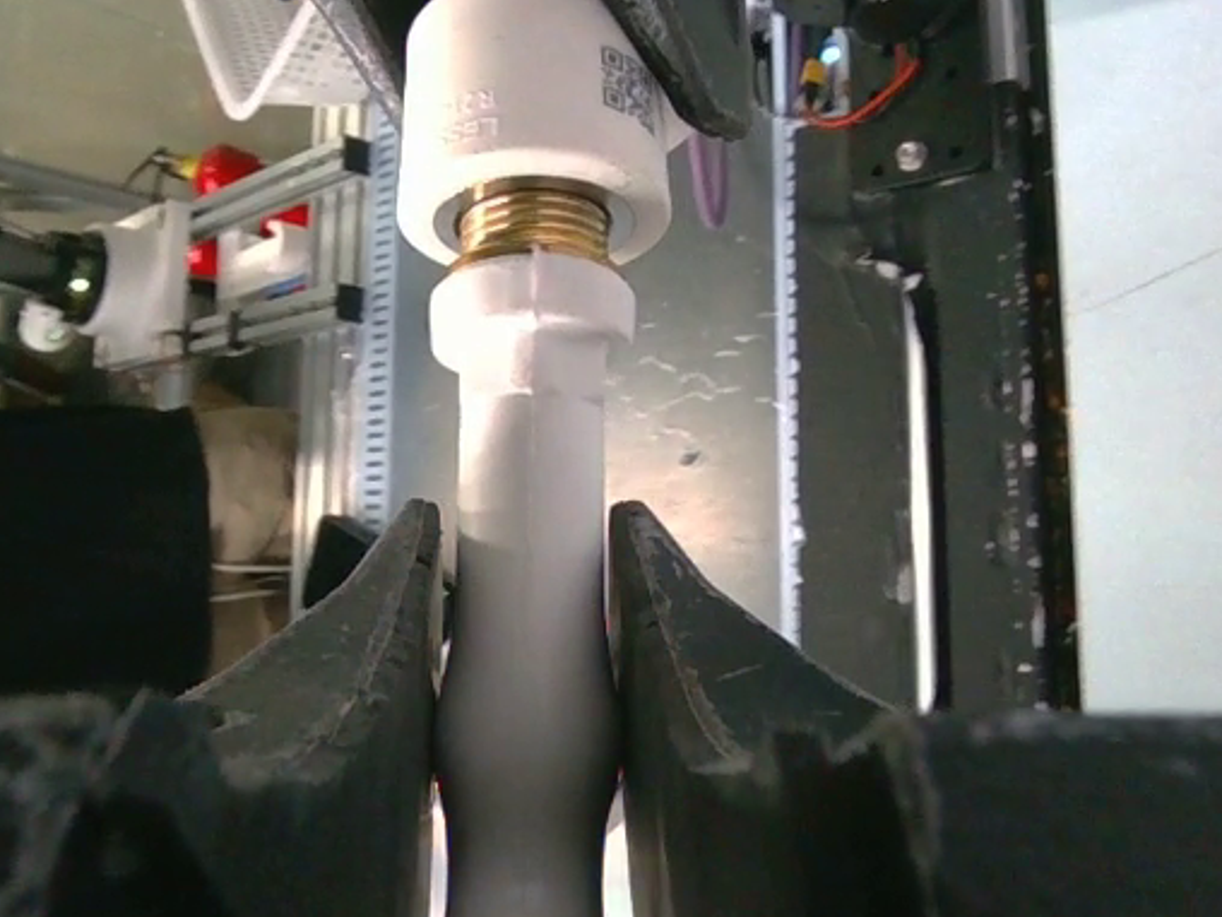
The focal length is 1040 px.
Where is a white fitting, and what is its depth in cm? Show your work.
Position in the image: (532, 102)
Endpoints: (406, 72), (661, 90)
Size in the image = √((661 - 406)² + (90 - 72)²) = 256 px
Actual size ≈ 3.4 cm
Depth = focal length · actual size / size in the image = 1040 · 3.4 / 256 = 13.8 cm
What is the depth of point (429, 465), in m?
0.752
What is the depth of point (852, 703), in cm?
7.7
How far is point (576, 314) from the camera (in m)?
0.127
